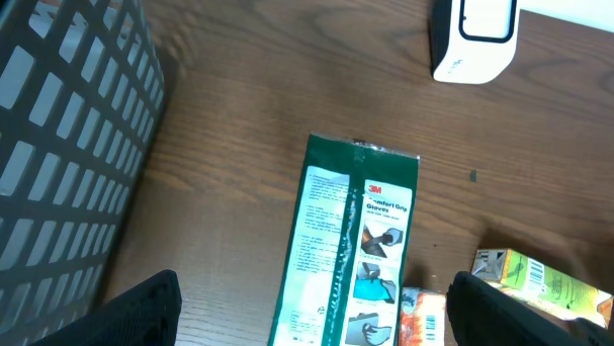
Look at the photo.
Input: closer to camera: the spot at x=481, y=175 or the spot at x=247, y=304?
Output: The spot at x=247, y=304.
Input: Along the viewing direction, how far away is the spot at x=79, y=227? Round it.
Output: 23 centimetres.
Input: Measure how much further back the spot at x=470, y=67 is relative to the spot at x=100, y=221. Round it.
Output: 14 centimetres.
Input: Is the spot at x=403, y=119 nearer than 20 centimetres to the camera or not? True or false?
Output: False.
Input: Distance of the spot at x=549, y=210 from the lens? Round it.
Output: 42 centimetres.
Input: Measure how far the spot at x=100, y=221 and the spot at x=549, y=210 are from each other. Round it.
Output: 51 centimetres.
